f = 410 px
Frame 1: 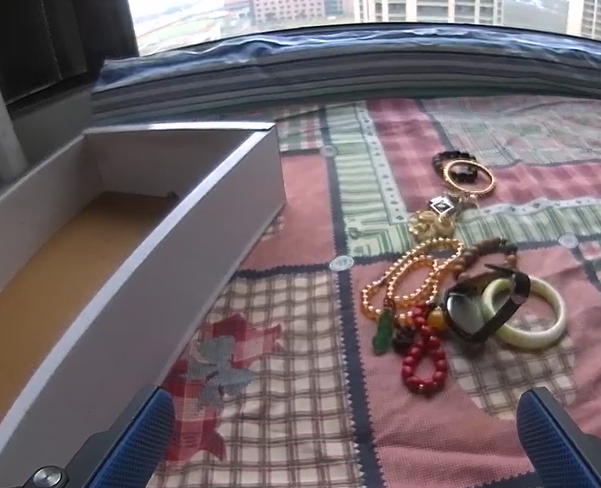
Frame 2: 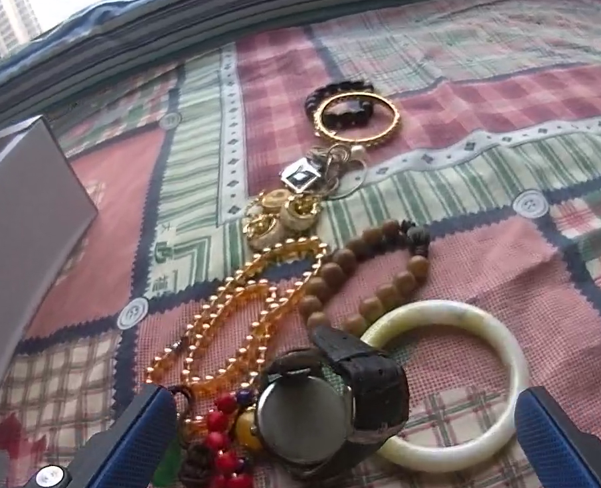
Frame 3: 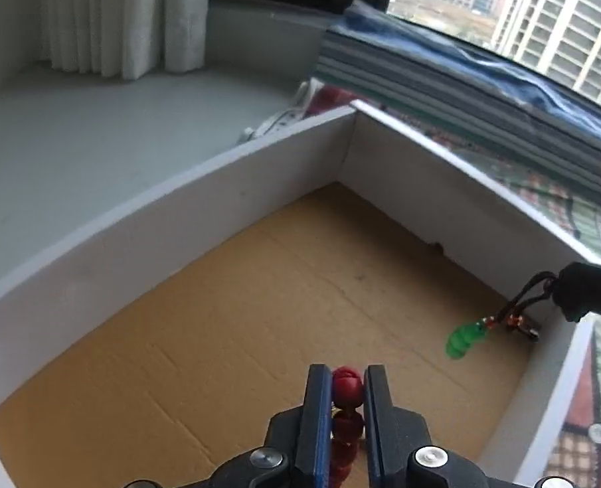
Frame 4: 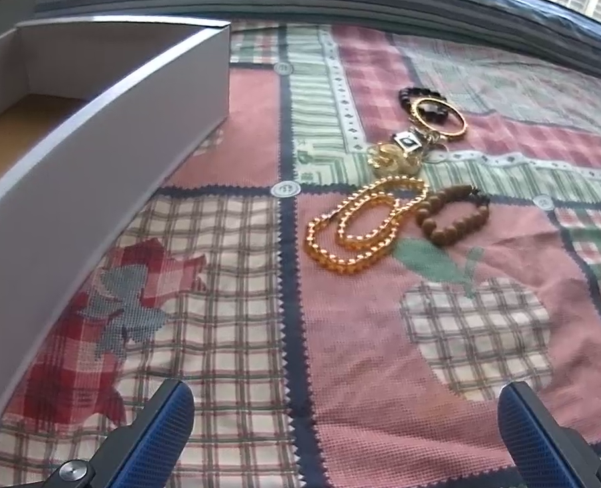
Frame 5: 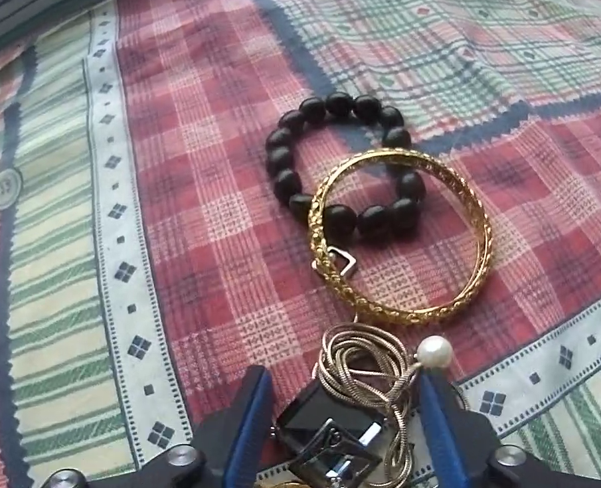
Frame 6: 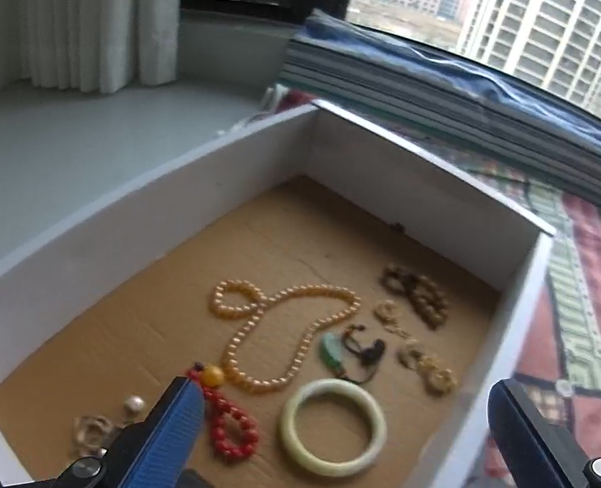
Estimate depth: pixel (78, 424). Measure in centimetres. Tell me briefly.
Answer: Depth: 25.2 cm.
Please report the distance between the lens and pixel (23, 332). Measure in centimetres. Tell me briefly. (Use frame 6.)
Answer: Roughly 26.8 cm from the viewpoint.
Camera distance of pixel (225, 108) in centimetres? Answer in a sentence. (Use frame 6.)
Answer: The camera is 65.7 cm from pixel (225, 108).
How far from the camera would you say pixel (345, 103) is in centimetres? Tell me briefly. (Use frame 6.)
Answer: About 67.2 cm from the camera.
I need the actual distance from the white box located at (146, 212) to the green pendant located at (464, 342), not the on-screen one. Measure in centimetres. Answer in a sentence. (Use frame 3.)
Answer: They're about 28.8 cm apart.
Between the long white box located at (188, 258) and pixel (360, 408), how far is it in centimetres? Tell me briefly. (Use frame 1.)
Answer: Just about 17.5 cm.
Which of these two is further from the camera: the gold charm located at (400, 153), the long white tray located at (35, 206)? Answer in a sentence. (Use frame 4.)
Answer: The gold charm lies farther out.
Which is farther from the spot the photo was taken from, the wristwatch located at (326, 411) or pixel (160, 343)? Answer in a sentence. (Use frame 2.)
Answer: I think pixel (160, 343).
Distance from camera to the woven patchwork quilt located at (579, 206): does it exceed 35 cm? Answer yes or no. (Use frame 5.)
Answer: no
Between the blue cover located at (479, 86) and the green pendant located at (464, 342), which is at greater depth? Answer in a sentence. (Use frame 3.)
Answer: The blue cover is further away.
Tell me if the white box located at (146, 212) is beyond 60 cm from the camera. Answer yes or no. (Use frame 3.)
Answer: no
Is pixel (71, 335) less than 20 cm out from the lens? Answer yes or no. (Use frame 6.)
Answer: no
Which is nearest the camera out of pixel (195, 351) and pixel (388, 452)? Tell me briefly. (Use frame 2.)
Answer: Going with pixel (388, 452).
